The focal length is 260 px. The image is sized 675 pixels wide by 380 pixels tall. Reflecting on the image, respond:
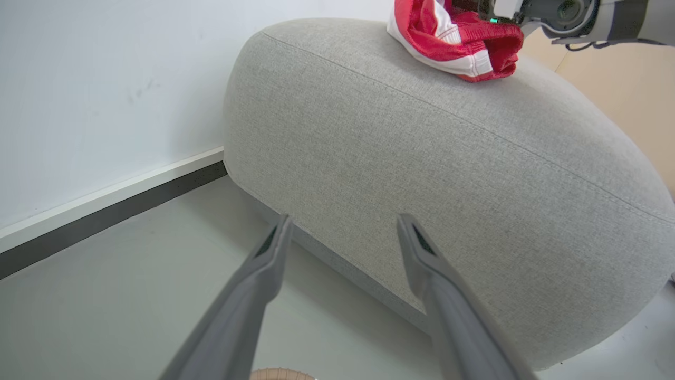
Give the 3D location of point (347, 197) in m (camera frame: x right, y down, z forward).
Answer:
(0.012, -0.004, 0.301)

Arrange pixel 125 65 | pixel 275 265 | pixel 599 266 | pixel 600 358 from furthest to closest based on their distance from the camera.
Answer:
pixel 600 358 → pixel 125 65 → pixel 599 266 → pixel 275 265

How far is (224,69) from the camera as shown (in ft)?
1.500

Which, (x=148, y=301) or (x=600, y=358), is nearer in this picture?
(x=148, y=301)

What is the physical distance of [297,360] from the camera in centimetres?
34.2

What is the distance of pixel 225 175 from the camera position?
589mm

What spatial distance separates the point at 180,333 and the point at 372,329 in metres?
0.272

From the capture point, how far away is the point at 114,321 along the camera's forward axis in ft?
1.046

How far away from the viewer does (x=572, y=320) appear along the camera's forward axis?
9.31 inches

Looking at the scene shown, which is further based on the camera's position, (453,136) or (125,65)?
(125,65)

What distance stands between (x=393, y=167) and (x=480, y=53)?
0.135 m

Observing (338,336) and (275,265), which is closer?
(275,265)

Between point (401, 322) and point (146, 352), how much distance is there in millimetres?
361

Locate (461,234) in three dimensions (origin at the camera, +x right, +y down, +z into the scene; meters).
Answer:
(0.122, 0.033, 0.250)

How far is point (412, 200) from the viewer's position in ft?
0.861

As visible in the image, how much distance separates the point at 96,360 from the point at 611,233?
545mm

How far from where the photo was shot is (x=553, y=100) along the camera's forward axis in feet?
0.901

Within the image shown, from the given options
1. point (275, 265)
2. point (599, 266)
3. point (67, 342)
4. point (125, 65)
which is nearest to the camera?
point (275, 265)

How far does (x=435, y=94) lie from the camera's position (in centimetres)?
25.2

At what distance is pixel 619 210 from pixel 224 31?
0.561 meters

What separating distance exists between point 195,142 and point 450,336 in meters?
0.536

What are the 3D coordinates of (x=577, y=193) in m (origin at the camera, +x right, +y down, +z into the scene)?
(0.204, -0.006, 0.210)

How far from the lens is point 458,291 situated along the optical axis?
2.80 inches
